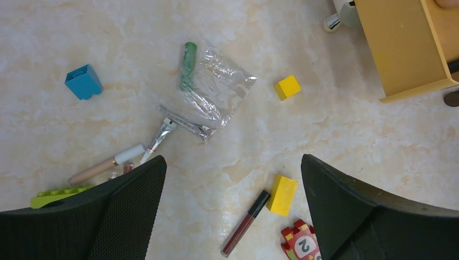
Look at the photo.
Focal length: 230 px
**Question:** Horizontally speaking, is the dark red gloss tube @ <260, 202> right of the tool tip?
**Answer:** Yes

**Question:** How far must the arm move sideways so the gripper is aligned with the green tube @ <188, 64>? In mm, please. A rough figure will do.
**Answer:** About 63 millimetres to the left.

**Question:** What's the left-right separation from the fingertips to the blue block? In mm, please. A rough figure will do.
**Answer:** Best guess: 196 millimetres to the left.

